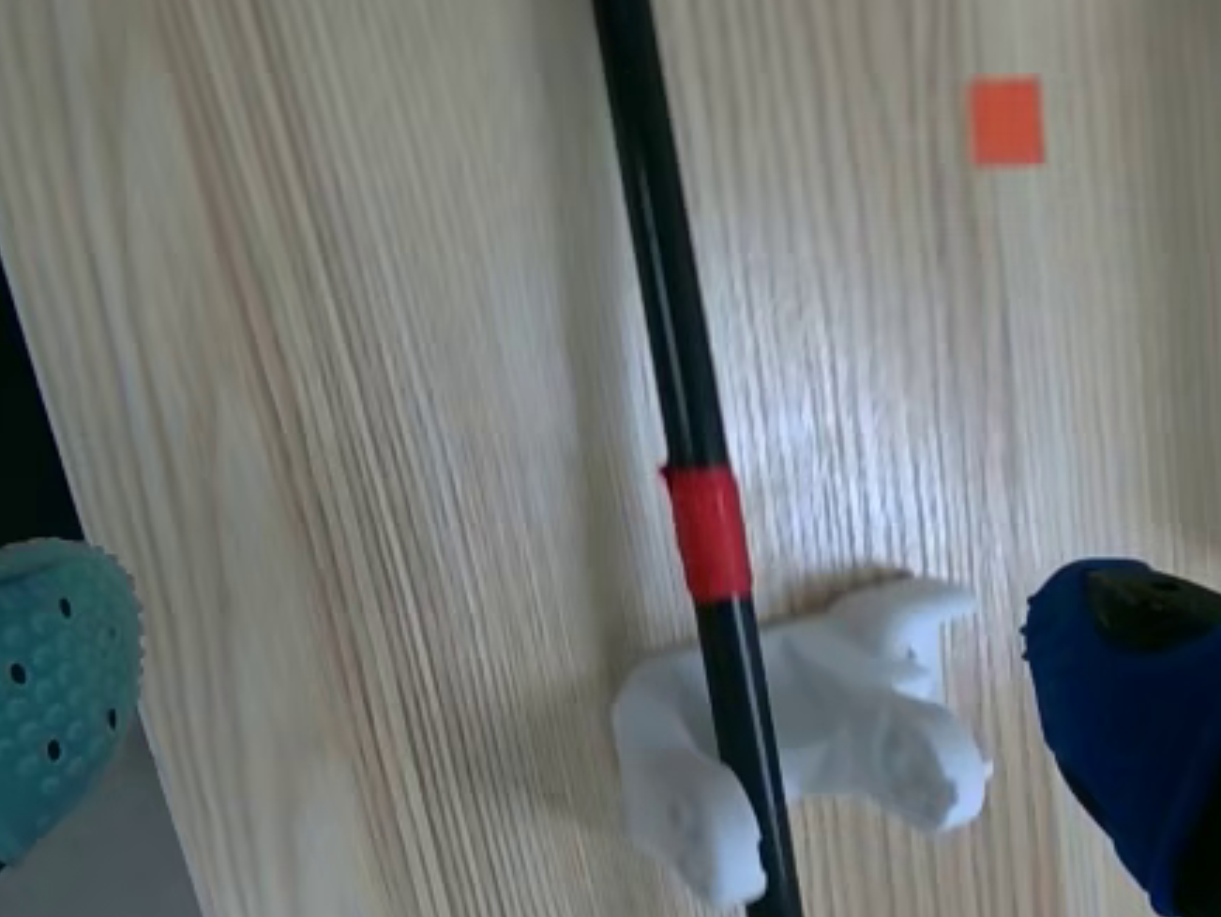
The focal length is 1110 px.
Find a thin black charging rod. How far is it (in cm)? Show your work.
Pixel: (673, 347)
Endpoints: (668, 490), (734, 479)
Span in the image = √((734 - 668)² + (490 - 479)²) = 67 px
Actual span ≈ 1.3 cm
Depth = focal length · actual span / span in the image = 1110 · 1.3 / 67 = 21.5 cm
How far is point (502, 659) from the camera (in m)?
0.228
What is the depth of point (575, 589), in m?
0.232
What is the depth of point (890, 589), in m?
0.247
